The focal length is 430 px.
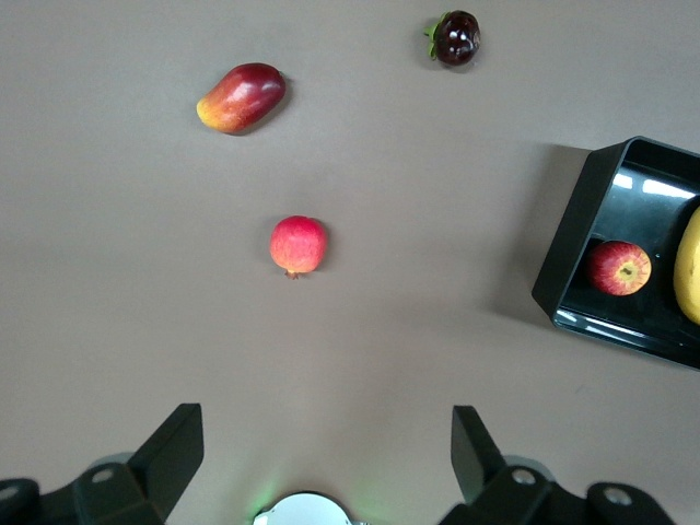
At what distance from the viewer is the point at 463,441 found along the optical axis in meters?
0.136

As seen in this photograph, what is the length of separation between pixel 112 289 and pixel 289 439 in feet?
1.214

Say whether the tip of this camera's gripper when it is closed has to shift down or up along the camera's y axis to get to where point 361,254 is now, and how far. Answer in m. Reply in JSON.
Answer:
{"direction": "up", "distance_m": 0.081}

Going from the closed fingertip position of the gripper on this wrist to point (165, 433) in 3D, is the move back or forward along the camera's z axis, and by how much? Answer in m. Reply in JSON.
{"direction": "back", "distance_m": 0.038}

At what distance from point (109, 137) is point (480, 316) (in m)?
0.602

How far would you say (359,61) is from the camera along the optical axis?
1.857ft

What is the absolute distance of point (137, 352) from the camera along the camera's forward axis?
2.221 ft

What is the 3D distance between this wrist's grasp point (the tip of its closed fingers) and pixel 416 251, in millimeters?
474

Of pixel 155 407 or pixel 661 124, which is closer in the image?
pixel 661 124

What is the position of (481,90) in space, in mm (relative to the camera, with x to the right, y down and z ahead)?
(172, -238, 567)

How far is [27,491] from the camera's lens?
0.318ft

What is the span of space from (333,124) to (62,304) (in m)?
0.508

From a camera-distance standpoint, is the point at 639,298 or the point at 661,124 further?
the point at 639,298

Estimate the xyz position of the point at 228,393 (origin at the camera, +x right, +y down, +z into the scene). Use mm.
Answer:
(-203, 204, 685)

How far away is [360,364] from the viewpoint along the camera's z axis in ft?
2.174

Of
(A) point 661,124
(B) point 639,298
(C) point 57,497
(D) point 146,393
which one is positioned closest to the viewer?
(C) point 57,497

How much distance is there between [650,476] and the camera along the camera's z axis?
0.679 meters

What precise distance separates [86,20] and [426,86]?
46.9cm

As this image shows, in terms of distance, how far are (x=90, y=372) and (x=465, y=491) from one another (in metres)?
0.733

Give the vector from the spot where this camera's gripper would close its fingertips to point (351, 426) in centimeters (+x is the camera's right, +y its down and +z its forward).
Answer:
(0.7, 19.6, 52.3)

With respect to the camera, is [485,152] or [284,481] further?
[284,481]

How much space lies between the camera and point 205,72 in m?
0.579

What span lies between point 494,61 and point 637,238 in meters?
0.321

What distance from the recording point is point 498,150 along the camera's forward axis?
58.3cm

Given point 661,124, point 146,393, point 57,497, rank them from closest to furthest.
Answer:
point 57,497, point 661,124, point 146,393

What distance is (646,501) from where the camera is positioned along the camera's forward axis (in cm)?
9.5

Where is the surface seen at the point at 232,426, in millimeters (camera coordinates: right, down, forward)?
(-200, 263, 698)
